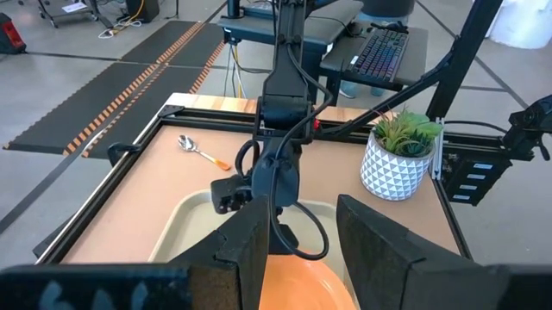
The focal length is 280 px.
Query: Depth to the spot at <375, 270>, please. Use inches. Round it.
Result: 3 inches.
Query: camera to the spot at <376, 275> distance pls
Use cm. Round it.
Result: 7 centimeters.
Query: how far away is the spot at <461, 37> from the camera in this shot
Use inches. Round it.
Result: 23 inches.
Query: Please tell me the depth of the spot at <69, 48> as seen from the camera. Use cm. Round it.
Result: 359 centimeters.
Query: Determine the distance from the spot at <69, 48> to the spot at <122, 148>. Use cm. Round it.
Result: 397 centimeters.
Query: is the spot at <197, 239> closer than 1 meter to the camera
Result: Yes.
